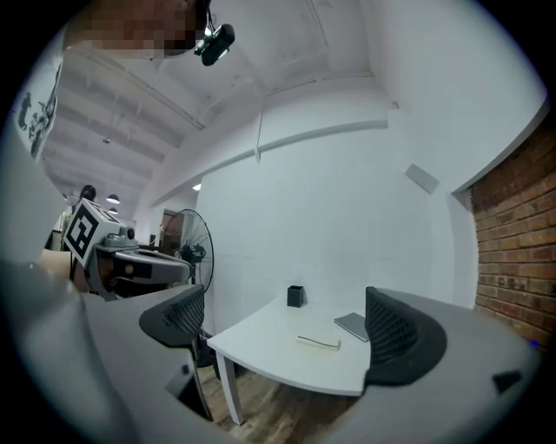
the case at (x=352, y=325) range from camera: 1.6 feet.
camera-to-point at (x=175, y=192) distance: 8.0 feet.
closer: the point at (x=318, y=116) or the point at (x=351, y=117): The point at (x=351, y=117).
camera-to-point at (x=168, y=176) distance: 8.8 feet.
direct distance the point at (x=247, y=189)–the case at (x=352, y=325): 4.6 feet.
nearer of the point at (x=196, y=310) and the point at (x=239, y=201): The point at (x=196, y=310).
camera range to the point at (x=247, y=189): 4.4 feet.
